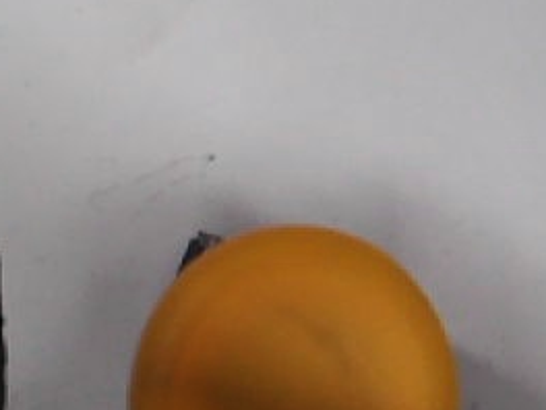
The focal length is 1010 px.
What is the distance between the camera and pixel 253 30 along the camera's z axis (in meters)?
0.20

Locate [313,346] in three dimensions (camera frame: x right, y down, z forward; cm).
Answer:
(0.5, 1.6, 12.1)

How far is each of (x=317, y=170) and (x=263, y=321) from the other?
0.08 metres

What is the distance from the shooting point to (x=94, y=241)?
0.19 meters

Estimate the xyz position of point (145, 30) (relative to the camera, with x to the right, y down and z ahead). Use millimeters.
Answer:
(-25, -34, 197)

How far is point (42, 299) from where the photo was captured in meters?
0.19

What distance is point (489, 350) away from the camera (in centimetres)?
19.8

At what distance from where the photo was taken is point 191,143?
19.6cm

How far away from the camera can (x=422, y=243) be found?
198mm

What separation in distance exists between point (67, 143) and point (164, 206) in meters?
0.02

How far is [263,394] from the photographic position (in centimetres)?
12.0

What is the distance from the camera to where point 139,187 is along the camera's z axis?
19.5cm

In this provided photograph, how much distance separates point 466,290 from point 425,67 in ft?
0.15

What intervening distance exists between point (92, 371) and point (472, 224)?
0.252ft

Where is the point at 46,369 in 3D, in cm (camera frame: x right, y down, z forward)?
(-4.1, 2.9, 19.1)

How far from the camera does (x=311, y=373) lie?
121 mm

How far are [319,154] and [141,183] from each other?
3.5 cm

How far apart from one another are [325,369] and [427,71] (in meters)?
0.10
